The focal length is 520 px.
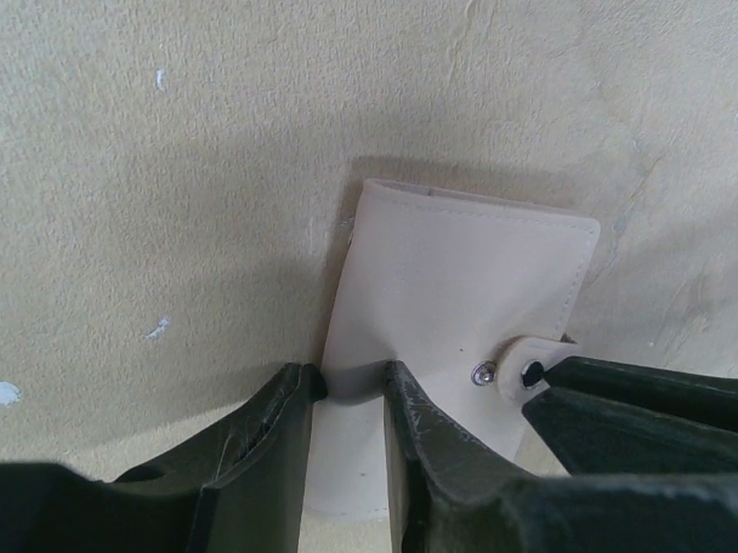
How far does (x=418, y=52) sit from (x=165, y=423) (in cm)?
11.7

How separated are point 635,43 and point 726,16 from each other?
3.7cm

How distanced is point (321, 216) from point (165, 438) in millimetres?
75

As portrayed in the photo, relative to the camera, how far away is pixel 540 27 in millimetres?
138

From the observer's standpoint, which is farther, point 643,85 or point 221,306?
point 643,85

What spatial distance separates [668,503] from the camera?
31mm

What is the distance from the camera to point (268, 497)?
0.263ft

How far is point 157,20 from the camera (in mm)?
105

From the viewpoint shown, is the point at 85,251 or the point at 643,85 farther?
the point at 643,85

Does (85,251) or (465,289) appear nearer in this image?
(85,251)

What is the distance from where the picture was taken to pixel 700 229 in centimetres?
19.7

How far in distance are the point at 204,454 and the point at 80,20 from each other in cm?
8.5

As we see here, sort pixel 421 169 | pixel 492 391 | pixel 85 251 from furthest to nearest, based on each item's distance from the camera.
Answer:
pixel 492 391
pixel 421 169
pixel 85 251

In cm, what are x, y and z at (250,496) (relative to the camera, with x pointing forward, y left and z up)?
(6.8, 1.6, -2.9)

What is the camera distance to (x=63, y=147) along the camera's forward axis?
0.107m

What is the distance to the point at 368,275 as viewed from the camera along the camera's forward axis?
139 millimetres

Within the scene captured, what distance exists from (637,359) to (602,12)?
138mm

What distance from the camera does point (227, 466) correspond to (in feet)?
0.244

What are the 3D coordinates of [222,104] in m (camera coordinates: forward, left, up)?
(0.116, 0.032, 0.038)

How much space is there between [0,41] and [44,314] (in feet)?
0.186

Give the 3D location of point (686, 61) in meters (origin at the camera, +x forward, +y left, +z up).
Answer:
(0.162, -0.099, 0.067)

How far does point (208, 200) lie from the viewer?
123 millimetres

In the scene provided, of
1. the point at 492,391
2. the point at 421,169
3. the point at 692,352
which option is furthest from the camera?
the point at 692,352
